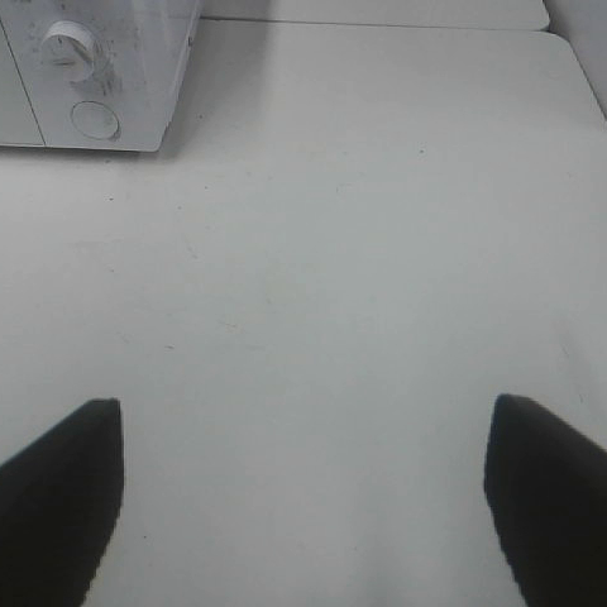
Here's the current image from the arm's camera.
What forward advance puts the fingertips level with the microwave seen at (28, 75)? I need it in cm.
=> About 39.2 cm.
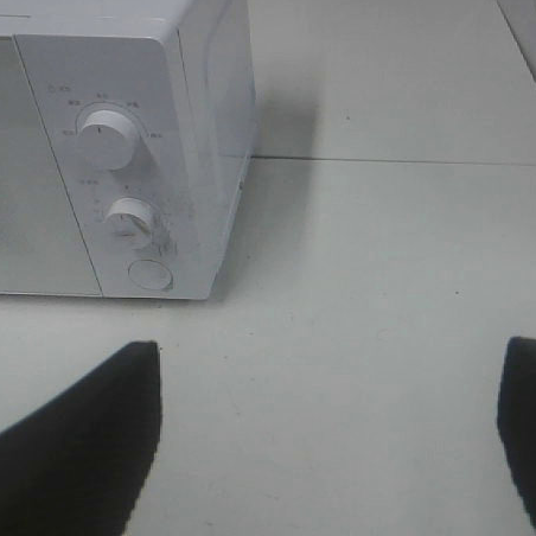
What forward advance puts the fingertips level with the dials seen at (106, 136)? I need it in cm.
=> About 28.7 cm.
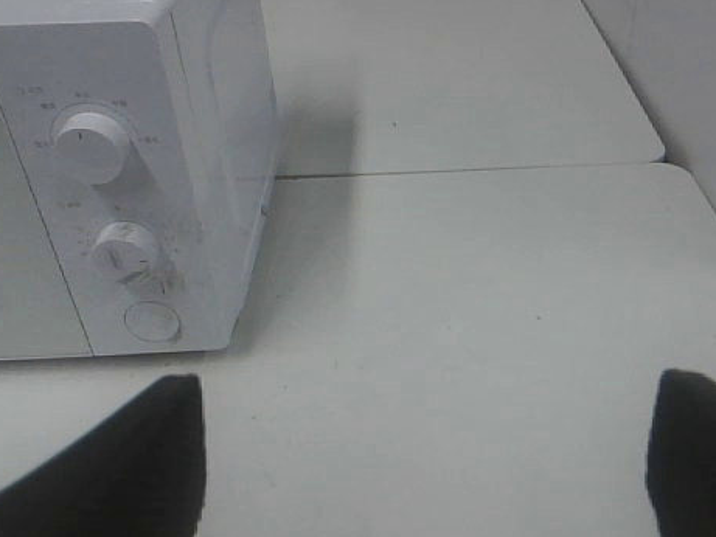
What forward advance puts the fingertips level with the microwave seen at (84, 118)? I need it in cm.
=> About 32.1 cm.
